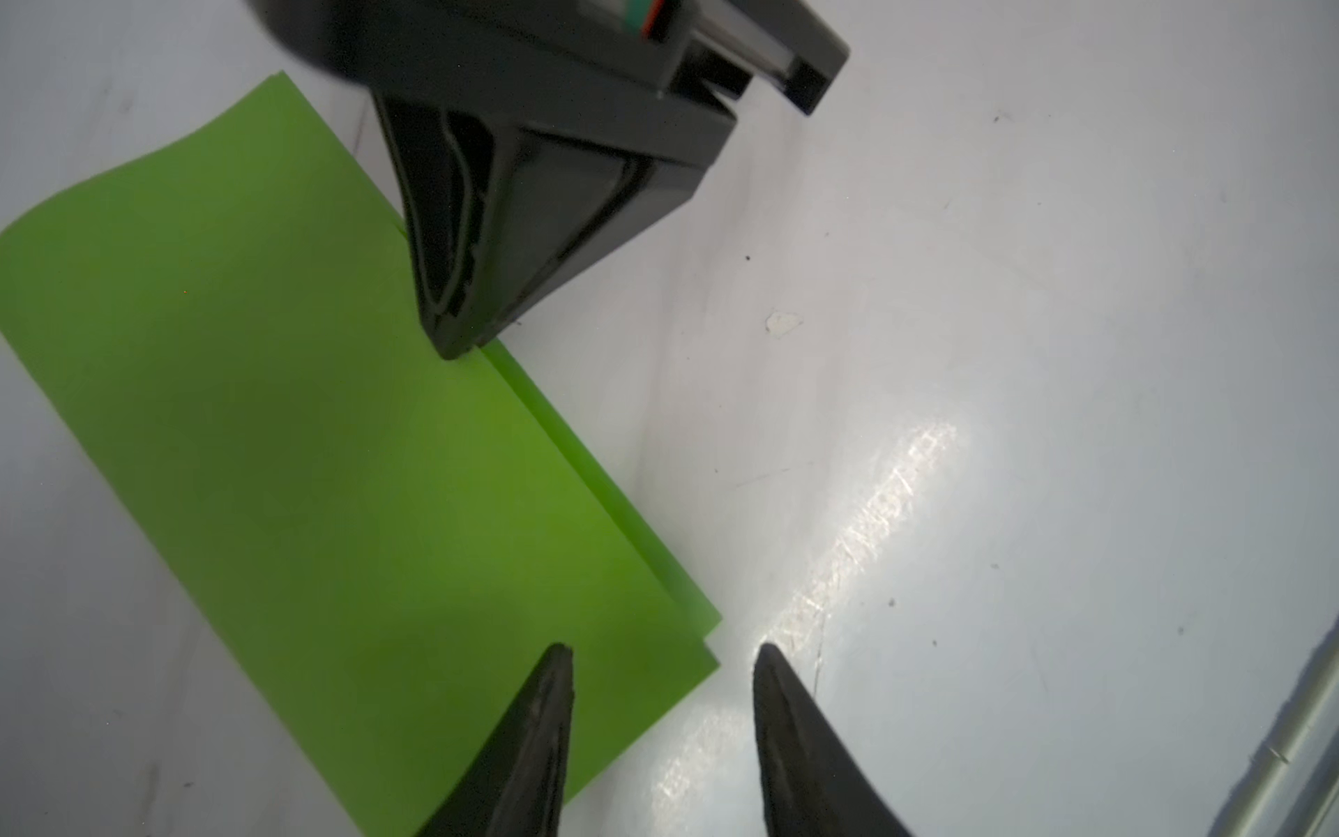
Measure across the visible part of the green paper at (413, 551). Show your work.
Real size: about 20.5 cm
Endpoints: (130, 163), (584, 784)
Size in the image = sqrt((584 - 130)^2 + (784 - 163)^2) = 769 px
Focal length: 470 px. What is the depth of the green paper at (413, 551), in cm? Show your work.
Depth = focal length * real size / size in the image = 470 * 20.5 / 769 = 12.5 cm
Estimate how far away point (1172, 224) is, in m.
0.143
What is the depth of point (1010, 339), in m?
0.139
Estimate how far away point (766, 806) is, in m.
0.086
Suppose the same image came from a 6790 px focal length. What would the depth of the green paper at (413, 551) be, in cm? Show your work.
Depth = focal length * real size / size in the image = 6790 * 20.5 / 769 = 181.0 cm
